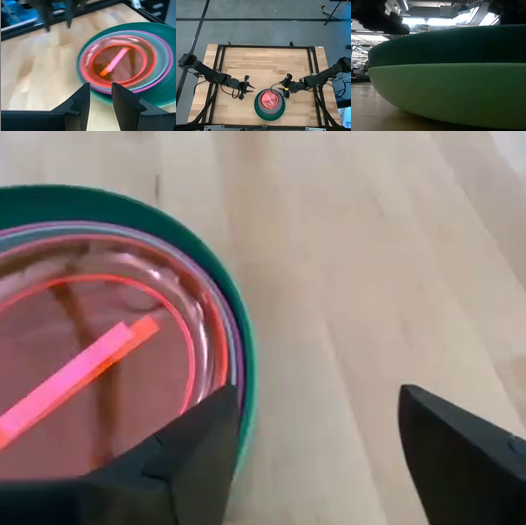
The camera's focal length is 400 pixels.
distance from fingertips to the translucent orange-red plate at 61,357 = 15.7 cm
